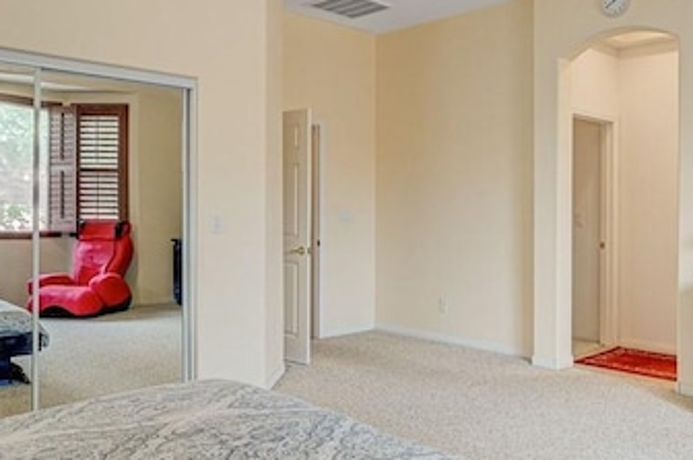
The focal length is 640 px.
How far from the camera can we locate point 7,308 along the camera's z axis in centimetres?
396

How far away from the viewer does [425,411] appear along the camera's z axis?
4100mm

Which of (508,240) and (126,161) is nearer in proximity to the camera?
(126,161)

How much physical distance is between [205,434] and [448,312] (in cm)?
451

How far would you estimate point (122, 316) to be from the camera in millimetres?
4343

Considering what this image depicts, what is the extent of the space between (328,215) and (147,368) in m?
2.75

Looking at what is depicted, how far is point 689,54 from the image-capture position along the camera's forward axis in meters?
4.18

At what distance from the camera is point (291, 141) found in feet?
19.1

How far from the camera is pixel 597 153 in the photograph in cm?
615

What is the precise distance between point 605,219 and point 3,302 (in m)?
5.00

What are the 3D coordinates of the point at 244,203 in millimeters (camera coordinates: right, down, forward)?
(-681, -188, 4613)

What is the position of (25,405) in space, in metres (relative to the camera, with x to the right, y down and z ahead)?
(-1.80, 1.01, 3.98)

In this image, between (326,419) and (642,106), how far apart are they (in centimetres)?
510

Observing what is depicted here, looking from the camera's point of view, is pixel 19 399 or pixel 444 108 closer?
pixel 19 399

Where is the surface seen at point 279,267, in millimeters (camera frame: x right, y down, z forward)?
(-484, 284, 5046)

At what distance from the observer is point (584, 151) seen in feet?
20.6

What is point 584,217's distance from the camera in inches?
249

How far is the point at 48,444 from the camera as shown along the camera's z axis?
1.92m

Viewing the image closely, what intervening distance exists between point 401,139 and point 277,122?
2027 millimetres

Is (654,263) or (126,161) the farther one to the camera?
(654,263)

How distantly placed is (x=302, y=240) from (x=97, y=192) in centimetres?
195
